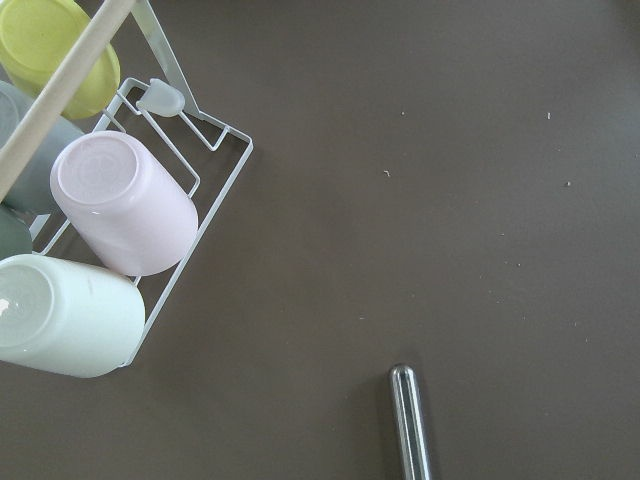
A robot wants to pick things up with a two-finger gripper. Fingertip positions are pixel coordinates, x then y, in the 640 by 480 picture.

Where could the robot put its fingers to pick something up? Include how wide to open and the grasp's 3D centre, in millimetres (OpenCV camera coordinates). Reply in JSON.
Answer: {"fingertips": [[163, 70], [171, 169]], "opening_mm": 70, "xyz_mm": [-100, -81, 303]}

